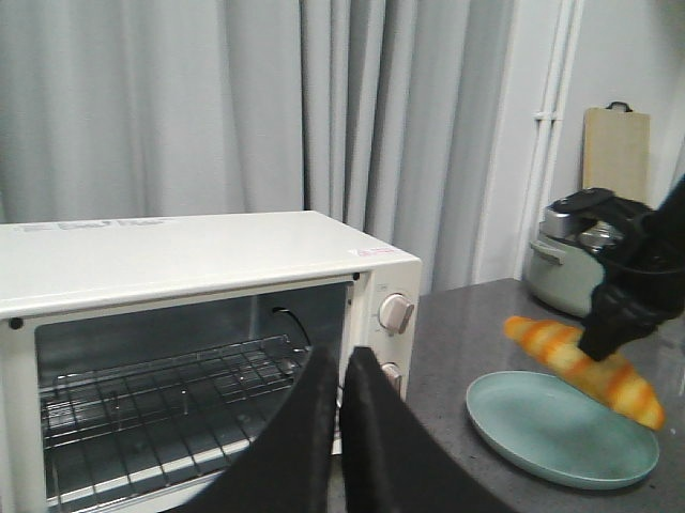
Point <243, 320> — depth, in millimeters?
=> 636 mm.
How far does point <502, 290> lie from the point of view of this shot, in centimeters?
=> 105.2 cm.
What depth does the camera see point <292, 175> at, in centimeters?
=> 78.7 cm.
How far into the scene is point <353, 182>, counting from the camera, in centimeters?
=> 85.7 cm.
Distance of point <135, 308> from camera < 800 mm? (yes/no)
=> Yes.
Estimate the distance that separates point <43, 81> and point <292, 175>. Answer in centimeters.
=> 33.5 cm.
